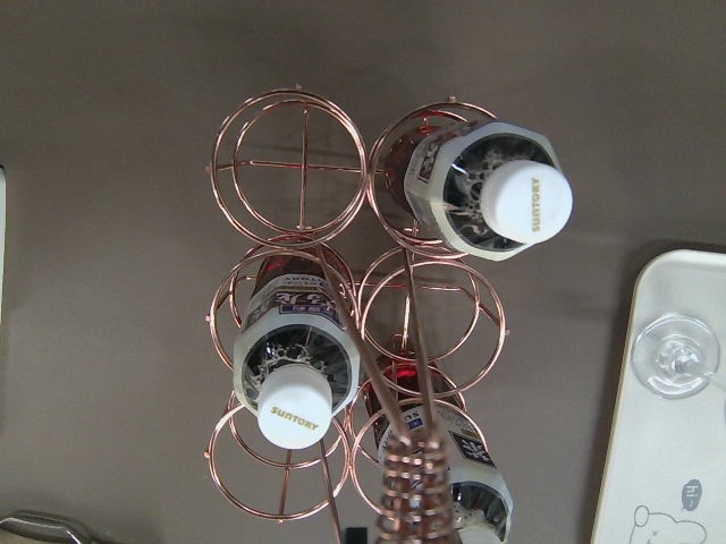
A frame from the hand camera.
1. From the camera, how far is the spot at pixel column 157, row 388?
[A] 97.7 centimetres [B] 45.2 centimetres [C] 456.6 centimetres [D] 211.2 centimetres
[B] 45.2 centimetres
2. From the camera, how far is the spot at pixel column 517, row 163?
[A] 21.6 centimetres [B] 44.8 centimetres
[A] 21.6 centimetres
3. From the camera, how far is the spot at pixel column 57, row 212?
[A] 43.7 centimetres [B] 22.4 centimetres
[A] 43.7 centimetres
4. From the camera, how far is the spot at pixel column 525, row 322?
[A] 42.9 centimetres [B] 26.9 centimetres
[A] 42.9 centimetres
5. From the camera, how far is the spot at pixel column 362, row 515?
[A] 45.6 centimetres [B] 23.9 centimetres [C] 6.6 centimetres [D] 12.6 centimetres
[A] 45.6 centimetres
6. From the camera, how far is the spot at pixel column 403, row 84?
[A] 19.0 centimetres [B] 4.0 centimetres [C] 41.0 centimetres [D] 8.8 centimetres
[C] 41.0 centimetres
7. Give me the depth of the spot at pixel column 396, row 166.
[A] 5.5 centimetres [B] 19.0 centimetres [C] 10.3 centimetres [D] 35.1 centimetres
[D] 35.1 centimetres
